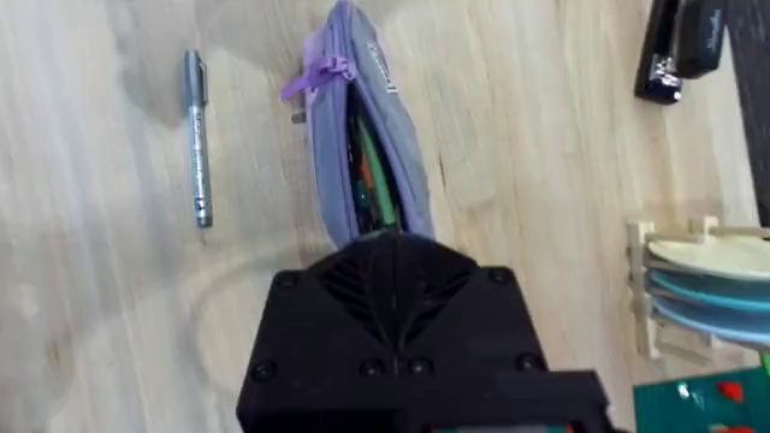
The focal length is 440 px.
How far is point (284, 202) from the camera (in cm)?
37.2
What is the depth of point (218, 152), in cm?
36.4
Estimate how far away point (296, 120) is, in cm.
37.4
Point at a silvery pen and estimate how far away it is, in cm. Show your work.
Position in the image: (197, 137)
Edges: (193, 50), (204, 228)
Span in pixels = √((204 − 193)² + (228 − 50)²) = 178 px
Actual span ≈ 14.3 cm
Distance = focal length × actual span ÷ span in pixels = 440 × 14.3 ÷ 178 = 35.3 cm
